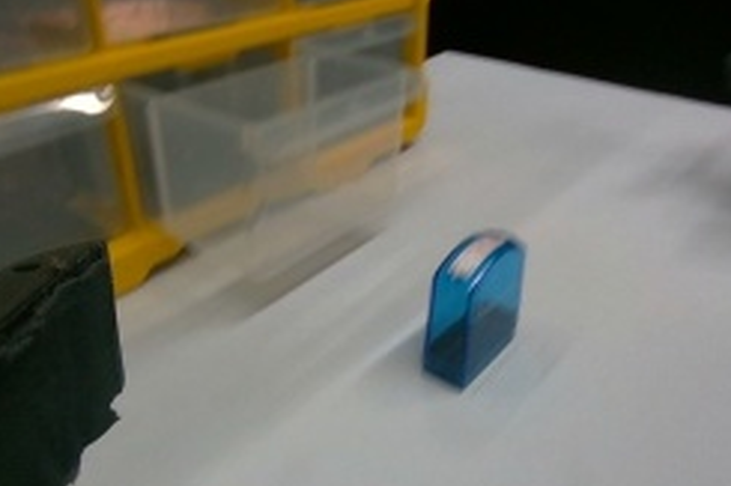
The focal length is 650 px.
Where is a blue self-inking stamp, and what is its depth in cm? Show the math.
Location: (475, 305)
Edges: (463, 386), (485, 233)
Size in pixels = sqrt((485 - 463)^2 + (386 - 233)^2) = 155 px
Physical size ≈ 6.7 cm
Depth = focal length * physical size / size in pixels = 650 * 6.7 / 155 = 28.1 cm
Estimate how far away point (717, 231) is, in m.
0.408
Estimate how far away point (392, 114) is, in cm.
34.5
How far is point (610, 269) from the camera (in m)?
0.370
